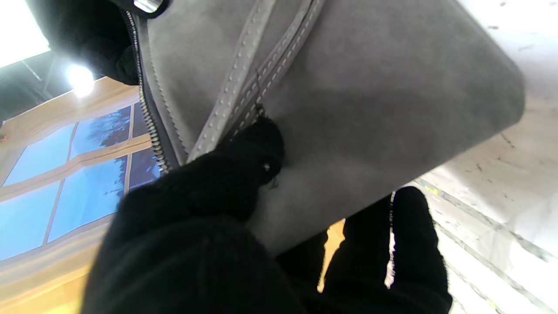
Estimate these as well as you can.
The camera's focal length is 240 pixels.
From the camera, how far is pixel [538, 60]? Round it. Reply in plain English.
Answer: Somewhere near 4 inches.
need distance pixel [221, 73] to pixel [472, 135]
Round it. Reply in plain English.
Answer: I'd say 5 inches.
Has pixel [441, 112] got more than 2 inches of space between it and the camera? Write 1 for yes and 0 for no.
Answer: 1
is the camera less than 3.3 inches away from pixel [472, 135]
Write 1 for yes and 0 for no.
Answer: 0
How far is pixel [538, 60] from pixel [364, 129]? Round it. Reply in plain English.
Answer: Best guess: 3 inches.
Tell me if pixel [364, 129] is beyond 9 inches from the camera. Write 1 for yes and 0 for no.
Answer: 0
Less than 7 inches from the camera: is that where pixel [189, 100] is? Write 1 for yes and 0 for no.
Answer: 1
